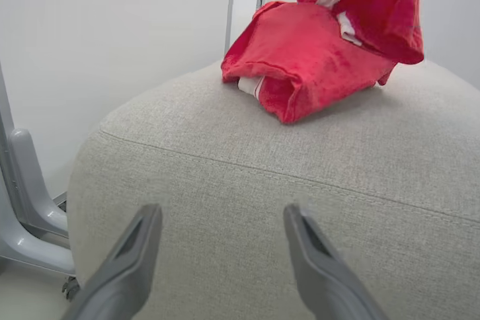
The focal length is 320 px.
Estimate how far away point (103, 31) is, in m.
0.663
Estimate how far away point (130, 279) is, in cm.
8.0
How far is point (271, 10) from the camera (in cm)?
37.8
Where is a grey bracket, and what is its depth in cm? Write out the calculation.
Position in the image: (46, 217)
Opposite edges: (9, 135), (52, 232)
Apparent span = √((52 − 9)² + (232 − 135)²) = 106 px
Physical span ≈ 18.7 cm
Depth = focal length × physical span / apparent span = 320 × 18.7 / 106 = 56.5 cm
